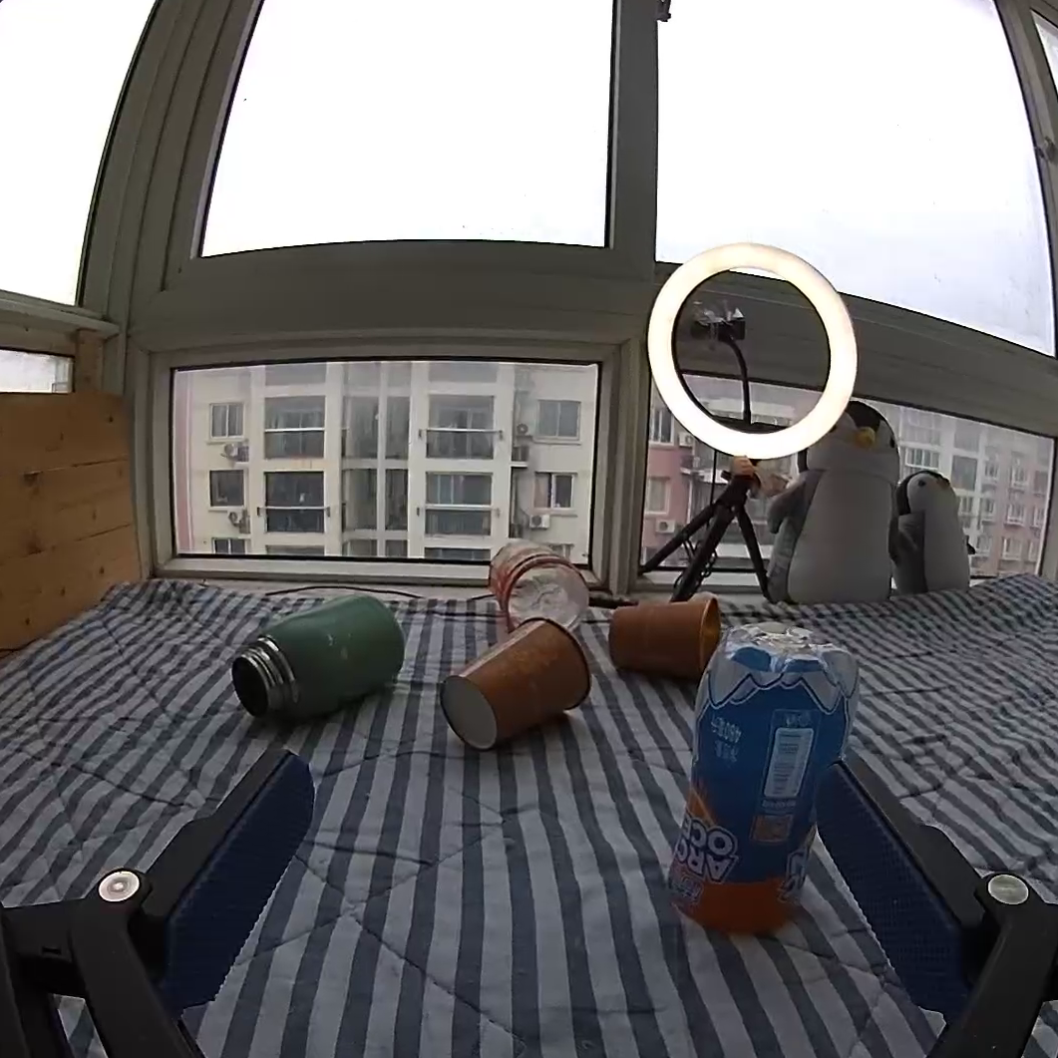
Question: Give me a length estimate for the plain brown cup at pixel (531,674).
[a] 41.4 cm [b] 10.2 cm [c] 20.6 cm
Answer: b

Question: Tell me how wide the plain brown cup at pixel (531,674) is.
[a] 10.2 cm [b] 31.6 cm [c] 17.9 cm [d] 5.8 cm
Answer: d

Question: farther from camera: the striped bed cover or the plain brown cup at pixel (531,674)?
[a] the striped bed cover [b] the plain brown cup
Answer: b

